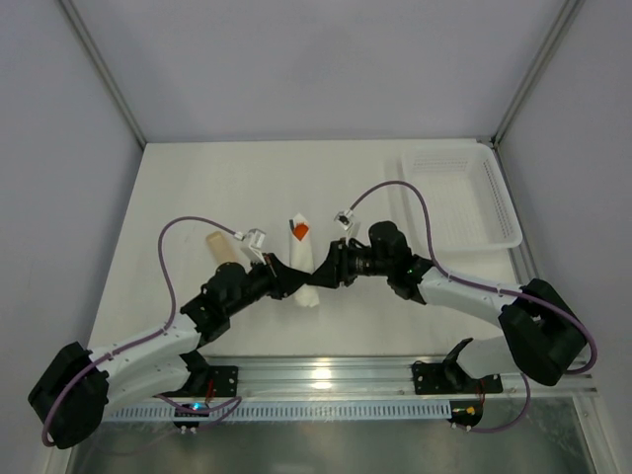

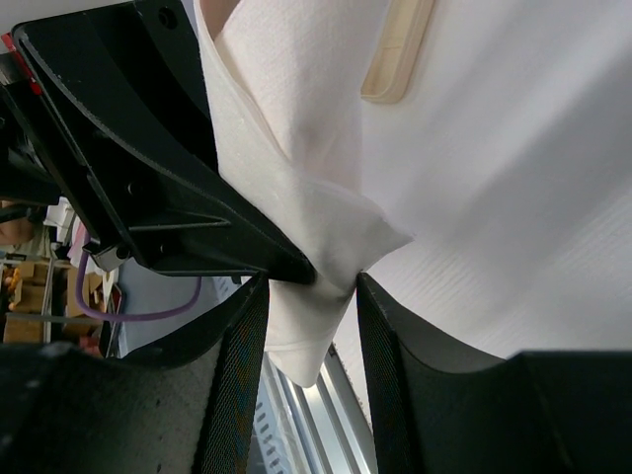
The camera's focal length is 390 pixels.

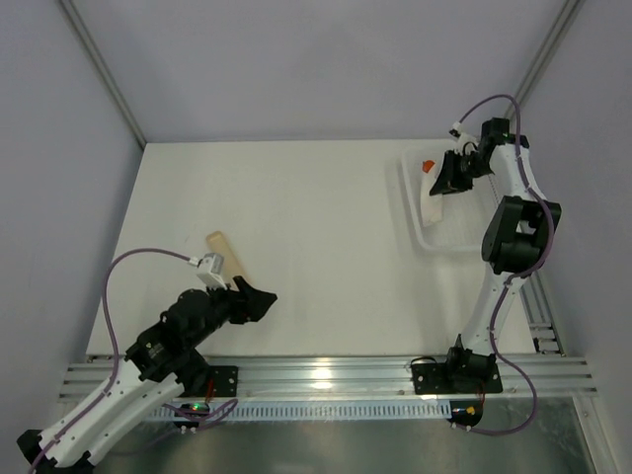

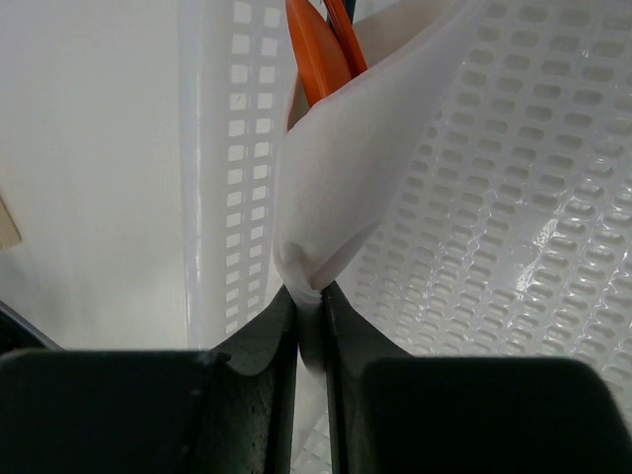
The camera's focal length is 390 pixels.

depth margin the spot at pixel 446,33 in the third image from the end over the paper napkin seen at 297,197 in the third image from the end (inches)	7
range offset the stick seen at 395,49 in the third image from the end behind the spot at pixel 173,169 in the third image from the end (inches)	6
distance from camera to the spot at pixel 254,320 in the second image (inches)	5
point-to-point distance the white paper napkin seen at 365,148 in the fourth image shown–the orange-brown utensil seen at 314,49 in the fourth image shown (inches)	1
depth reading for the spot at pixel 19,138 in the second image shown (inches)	8
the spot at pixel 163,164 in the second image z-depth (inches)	5
